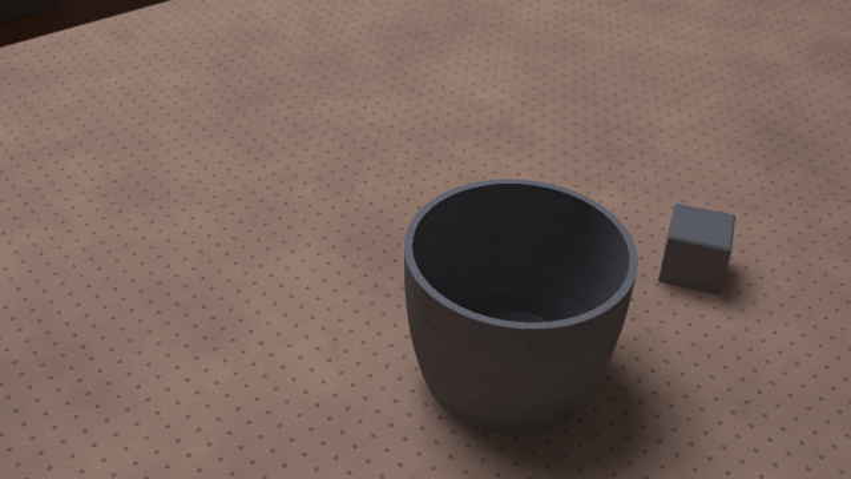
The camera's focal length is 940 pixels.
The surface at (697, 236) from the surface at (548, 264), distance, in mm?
68

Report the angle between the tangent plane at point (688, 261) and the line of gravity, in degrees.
0

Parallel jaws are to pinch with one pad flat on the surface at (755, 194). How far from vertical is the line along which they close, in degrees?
0

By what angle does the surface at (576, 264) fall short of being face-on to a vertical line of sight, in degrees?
84

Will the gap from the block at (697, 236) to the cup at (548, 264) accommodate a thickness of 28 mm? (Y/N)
Y.

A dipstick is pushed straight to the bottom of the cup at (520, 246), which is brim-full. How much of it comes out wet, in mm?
60

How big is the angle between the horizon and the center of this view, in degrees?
39

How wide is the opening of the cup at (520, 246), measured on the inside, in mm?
77

